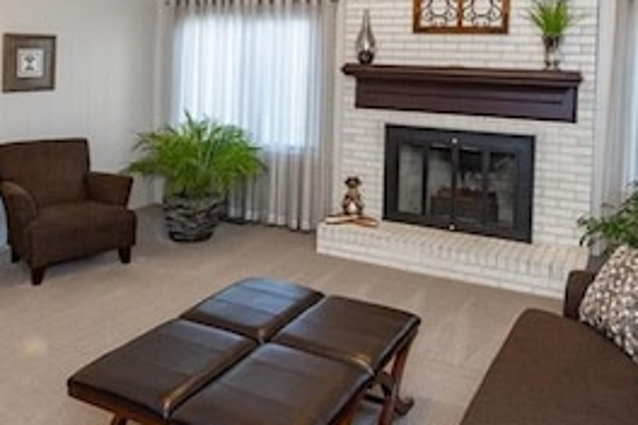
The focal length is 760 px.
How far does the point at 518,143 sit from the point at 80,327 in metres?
3.32

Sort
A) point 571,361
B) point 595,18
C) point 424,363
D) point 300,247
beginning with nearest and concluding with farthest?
point 571,361 → point 424,363 → point 595,18 → point 300,247

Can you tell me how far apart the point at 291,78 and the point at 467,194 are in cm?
193

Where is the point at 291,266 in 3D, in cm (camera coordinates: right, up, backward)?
(-21, -41, -573)

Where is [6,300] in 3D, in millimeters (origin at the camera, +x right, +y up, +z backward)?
(-1964, -550, -4740)

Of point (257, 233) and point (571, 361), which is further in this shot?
point (257, 233)

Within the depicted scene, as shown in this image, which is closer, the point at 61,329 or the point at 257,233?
the point at 61,329

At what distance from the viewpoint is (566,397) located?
8.39 feet

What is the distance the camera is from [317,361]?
9.00 feet

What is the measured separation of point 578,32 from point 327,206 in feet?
8.26

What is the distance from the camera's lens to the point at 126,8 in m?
7.05

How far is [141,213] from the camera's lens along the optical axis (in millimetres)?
7334

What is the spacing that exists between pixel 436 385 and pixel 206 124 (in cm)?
389

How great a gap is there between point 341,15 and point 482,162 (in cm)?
176

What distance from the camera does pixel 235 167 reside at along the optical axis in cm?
649

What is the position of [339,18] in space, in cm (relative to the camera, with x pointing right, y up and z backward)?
(17, 165, -642)

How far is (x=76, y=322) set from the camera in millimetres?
4393

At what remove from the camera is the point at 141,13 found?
23.7ft

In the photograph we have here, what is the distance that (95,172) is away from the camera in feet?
20.9

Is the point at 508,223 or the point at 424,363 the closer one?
the point at 424,363

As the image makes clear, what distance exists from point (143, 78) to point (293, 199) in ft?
6.39

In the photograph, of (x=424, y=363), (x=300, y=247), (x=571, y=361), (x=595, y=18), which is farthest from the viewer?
(x=300, y=247)

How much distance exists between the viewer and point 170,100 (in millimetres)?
7424
